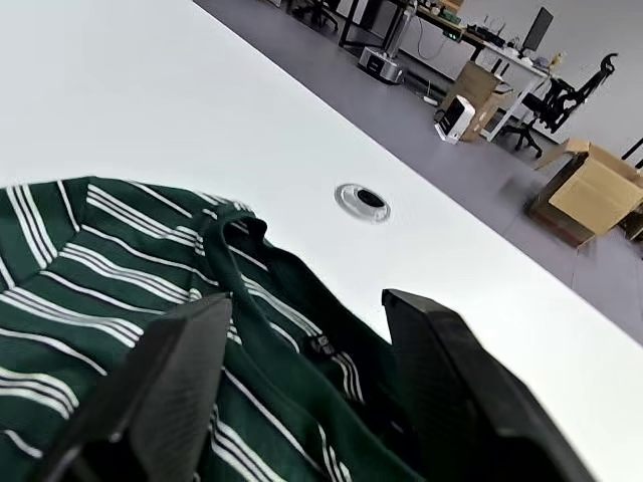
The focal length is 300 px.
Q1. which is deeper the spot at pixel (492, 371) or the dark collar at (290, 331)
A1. The dark collar at (290, 331) is more distant.

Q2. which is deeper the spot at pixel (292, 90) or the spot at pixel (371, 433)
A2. The spot at pixel (292, 90) is more distant.

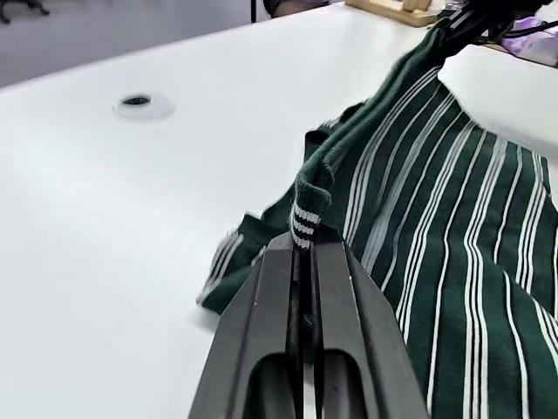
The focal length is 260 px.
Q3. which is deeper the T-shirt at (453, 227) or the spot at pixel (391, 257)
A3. The T-shirt at (453, 227) is more distant.

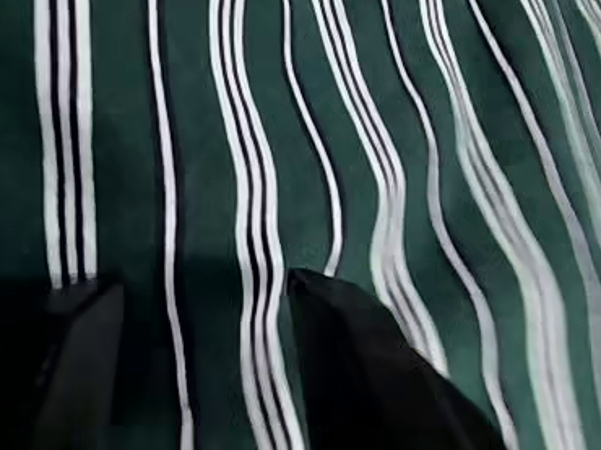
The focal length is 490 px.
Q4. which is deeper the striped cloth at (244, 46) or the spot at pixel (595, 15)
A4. The spot at pixel (595, 15) is more distant.

